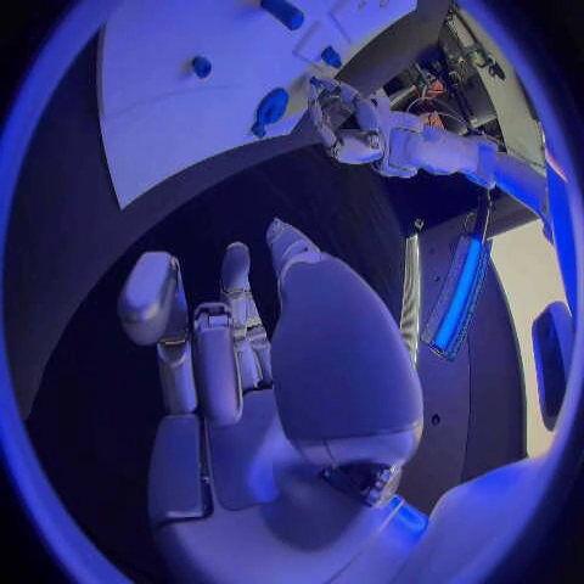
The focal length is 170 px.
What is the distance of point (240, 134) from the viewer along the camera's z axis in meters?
0.22

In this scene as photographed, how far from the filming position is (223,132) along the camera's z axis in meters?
0.19

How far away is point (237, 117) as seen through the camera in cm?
18.0

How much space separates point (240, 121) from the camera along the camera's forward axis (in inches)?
7.53

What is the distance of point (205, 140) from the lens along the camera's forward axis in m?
0.17

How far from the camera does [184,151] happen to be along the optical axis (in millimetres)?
159

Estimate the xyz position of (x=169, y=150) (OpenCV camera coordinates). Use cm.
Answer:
(-14.1, -13.5, 13.7)

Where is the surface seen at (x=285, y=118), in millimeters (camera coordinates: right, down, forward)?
(-5, -296, 275)

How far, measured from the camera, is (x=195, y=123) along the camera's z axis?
13.6cm

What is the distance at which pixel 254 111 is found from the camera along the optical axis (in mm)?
193

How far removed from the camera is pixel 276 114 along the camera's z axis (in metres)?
0.21
